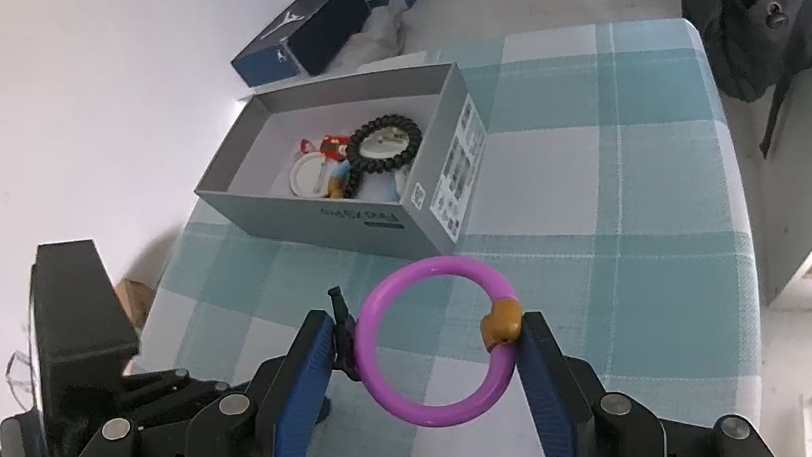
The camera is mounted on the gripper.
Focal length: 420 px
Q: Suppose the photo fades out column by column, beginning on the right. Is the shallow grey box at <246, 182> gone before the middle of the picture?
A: No
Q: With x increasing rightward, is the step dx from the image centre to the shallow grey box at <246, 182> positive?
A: No
